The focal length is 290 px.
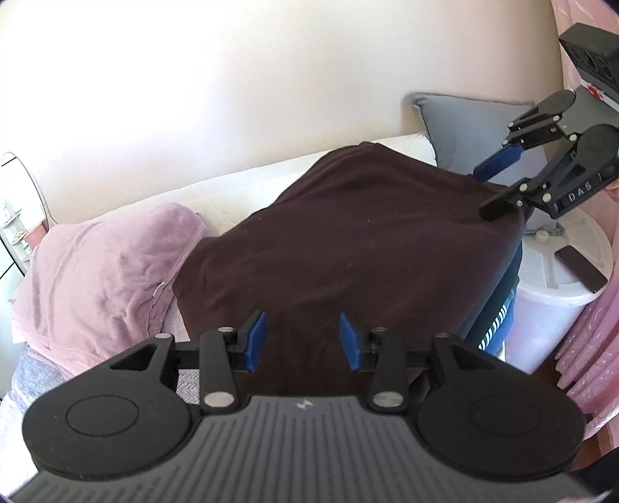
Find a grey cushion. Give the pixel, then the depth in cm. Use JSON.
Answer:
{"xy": [464, 128], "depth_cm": 60.3}

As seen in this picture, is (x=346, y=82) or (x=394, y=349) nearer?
(x=394, y=349)

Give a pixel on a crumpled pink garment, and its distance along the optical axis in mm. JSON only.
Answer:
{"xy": [105, 271], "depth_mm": 510}

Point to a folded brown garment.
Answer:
(360, 248)

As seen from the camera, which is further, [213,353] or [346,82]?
[346,82]

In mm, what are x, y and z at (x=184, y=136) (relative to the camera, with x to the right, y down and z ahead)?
(-364, -357, 742)

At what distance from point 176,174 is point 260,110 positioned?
33.3cm

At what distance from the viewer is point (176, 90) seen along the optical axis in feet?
2.17

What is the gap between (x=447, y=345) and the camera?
3.38 inches

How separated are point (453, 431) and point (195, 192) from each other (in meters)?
0.88

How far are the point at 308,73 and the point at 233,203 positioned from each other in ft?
1.35

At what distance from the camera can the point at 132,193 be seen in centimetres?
83.4

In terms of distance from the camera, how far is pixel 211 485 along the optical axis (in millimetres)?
36

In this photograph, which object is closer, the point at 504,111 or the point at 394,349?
the point at 394,349

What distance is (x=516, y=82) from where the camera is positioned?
0.58 m

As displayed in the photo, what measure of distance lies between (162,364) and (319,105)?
2.509ft

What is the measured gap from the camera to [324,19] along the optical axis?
21.74 inches

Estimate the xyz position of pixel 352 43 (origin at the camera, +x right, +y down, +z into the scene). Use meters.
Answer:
(0.117, -0.556, 0.588)

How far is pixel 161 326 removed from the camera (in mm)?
551

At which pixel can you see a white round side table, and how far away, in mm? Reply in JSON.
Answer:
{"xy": [549, 302], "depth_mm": 480}

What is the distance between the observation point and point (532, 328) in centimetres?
52.5
